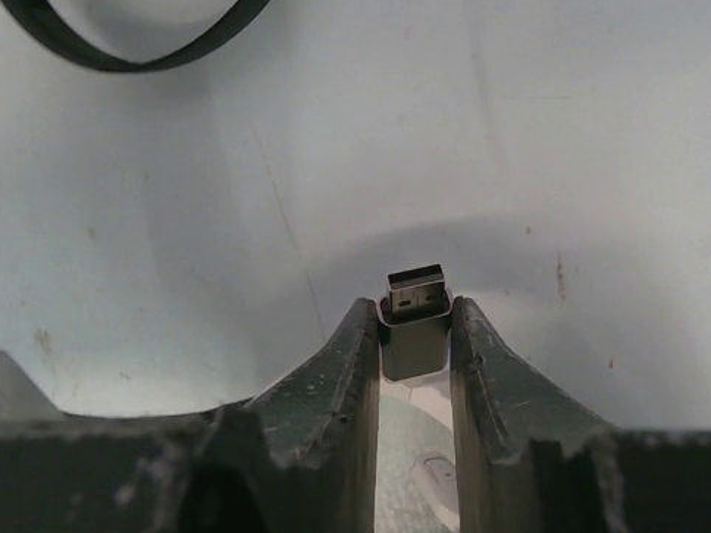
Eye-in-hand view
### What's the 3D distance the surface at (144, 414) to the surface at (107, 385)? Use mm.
~27 millimeters

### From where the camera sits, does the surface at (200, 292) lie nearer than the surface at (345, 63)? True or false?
False

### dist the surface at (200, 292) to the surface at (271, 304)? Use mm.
Straight line: 40 millimeters.

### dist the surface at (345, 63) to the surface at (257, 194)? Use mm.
That's roughly 75 millimeters.

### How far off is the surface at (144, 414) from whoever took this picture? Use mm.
Roughly 350 millimeters.

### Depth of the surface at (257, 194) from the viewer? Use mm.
Looks like 307 millimeters.

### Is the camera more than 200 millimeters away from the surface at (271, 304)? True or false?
True

